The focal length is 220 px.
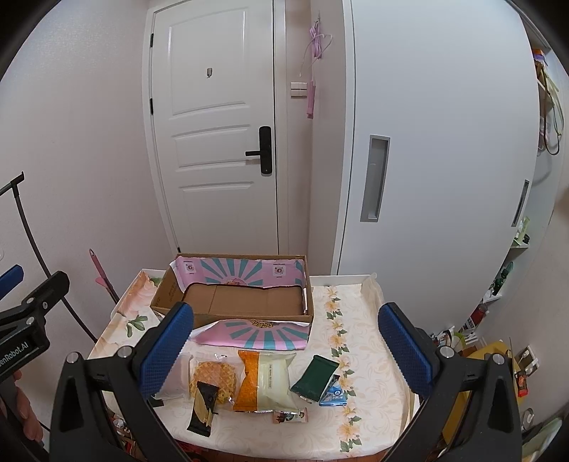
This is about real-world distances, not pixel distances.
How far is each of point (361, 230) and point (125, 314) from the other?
63.2cm

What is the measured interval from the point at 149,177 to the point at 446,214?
148.3cm

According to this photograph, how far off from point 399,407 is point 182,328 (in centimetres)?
39.2

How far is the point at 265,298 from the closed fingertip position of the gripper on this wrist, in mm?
383

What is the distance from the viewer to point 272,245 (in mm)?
1464

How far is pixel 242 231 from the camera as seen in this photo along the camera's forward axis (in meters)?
1.405

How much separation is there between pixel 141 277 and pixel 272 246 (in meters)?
1.007

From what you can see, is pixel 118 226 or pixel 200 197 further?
pixel 200 197

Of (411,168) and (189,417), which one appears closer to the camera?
(189,417)

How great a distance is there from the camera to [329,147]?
0.541 meters

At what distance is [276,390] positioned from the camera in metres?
0.286

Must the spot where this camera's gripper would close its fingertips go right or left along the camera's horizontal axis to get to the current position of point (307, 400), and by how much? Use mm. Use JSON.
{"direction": "right", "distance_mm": 36}

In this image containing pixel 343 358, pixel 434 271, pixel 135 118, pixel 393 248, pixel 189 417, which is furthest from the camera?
pixel 135 118

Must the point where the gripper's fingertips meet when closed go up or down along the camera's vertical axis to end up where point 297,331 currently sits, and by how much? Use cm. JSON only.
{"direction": "down", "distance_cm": 12.0}

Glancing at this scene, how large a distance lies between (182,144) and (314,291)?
1126 millimetres

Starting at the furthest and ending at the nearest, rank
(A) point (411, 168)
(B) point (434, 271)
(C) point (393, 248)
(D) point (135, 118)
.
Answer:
(D) point (135, 118) > (B) point (434, 271) > (C) point (393, 248) > (A) point (411, 168)

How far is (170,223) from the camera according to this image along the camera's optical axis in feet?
4.495

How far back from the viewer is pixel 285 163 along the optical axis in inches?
45.67

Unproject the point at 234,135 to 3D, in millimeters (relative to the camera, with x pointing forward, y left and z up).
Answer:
(1073, 280, 585)

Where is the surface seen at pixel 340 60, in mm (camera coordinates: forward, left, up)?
(314, -112, 366)

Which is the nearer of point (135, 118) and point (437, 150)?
point (437, 150)

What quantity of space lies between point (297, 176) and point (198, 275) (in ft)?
2.875

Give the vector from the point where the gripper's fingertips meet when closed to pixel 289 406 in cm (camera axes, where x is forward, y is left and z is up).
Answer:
(14.6, -0.6, -22.5)

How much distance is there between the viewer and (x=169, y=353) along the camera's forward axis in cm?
7.7

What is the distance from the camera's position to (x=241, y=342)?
0.387 meters

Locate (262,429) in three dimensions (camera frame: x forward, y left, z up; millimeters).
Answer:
(251, 35, -298)

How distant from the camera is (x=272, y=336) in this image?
374 millimetres
